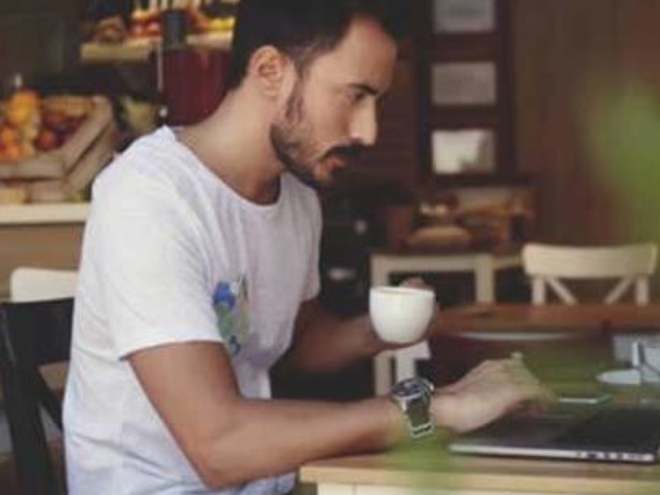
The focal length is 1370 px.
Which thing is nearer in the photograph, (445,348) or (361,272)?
(445,348)

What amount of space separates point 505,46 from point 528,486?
6.59 metres

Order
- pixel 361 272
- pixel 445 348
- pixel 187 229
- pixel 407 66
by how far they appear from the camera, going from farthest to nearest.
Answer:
pixel 407 66 → pixel 361 272 → pixel 445 348 → pixel 187 229

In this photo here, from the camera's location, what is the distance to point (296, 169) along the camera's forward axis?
6.22 ft

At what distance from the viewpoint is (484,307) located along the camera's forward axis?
3.99 meters

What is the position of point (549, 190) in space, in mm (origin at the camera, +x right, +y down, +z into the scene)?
(1224, -318, 7555)

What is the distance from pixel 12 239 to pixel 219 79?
803 millimetres

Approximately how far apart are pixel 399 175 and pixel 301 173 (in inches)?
234

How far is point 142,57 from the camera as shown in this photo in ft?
19.2

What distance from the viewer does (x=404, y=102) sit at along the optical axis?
7.75m

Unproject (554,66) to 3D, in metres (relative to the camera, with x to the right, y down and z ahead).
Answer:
(1.27, -1.02, 7.62)

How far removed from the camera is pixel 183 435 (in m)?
1.59

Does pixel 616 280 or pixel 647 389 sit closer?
pixel 647 389

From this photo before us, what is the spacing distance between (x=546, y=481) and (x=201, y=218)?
2.15 ft

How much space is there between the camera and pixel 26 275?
332 cm

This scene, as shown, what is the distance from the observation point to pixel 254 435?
155cm

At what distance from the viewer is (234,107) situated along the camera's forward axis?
6.30 ft

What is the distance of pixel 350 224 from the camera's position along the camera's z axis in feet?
21.3

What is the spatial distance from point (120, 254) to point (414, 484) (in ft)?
4.57

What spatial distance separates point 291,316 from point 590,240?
219 inches

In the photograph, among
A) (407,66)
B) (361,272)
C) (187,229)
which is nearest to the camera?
(187,229)

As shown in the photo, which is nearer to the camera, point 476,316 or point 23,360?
point 23,360

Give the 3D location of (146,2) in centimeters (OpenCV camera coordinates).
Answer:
(-104, -139, 783)
